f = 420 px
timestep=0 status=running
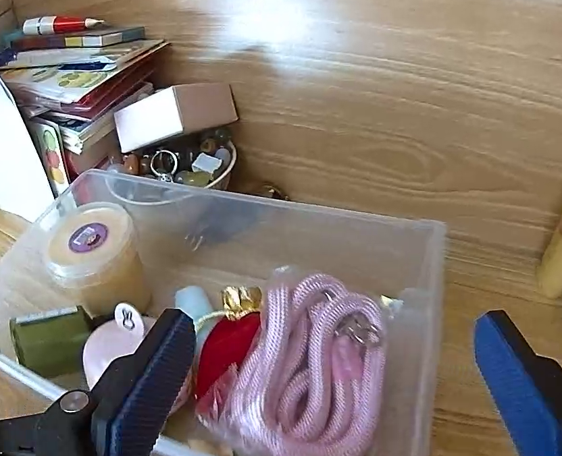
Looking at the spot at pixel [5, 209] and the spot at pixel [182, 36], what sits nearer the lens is the spot at pixel [182, 36].
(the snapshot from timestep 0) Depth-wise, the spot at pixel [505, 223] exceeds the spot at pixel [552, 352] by 65 millimetres.
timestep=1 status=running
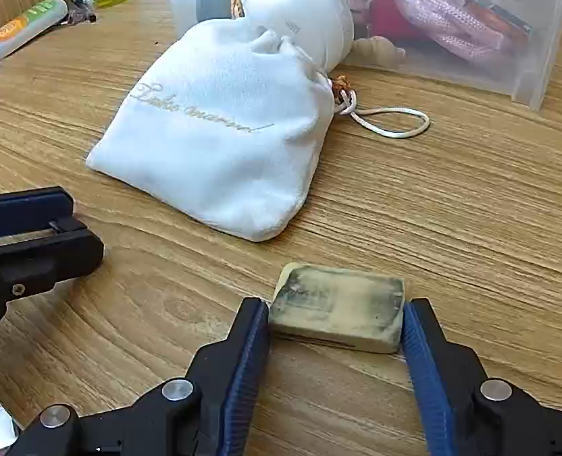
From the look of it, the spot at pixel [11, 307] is 143 millimetres from the camera.
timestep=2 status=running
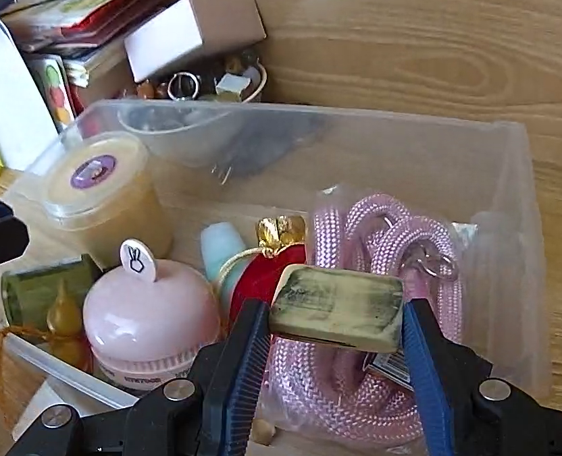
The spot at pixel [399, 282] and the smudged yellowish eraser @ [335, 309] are 22 millimetres apart.
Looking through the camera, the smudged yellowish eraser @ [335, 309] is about 120 millimetres away.
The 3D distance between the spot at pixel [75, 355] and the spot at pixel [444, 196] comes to 195 millimetres.
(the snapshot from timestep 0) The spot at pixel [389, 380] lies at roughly 232 millimetres from the camera.
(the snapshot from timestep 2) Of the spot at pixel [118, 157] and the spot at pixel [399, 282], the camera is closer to the spot at pixel [399, 282].
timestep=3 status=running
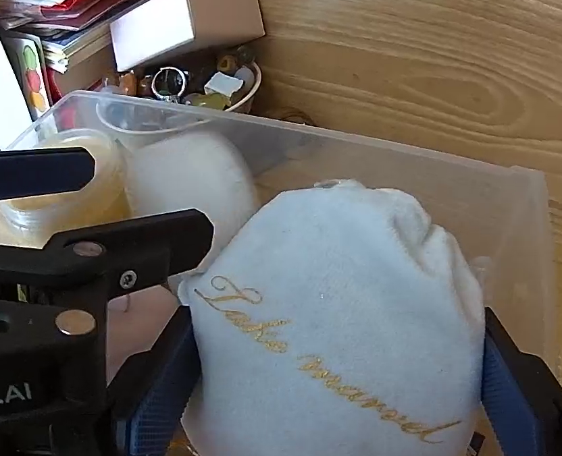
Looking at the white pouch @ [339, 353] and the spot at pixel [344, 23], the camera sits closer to the white pouch @ [339, 353].
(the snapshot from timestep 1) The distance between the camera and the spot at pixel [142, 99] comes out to 180 millimetres.
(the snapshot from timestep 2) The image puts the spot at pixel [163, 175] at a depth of 281 millimetres.
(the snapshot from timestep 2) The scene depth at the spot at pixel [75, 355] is 163 millimetres.
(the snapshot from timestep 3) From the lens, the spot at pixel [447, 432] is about 84 millimetres away.
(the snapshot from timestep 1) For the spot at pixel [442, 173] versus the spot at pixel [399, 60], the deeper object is the spot at pixel [399, 60].
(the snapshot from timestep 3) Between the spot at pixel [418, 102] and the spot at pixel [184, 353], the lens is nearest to the spot at pixel [184, 353].
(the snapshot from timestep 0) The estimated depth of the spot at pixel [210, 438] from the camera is 212 millimetres.
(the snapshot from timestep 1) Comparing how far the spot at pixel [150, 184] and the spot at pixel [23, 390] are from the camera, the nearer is the spot at pixel [23, 390].
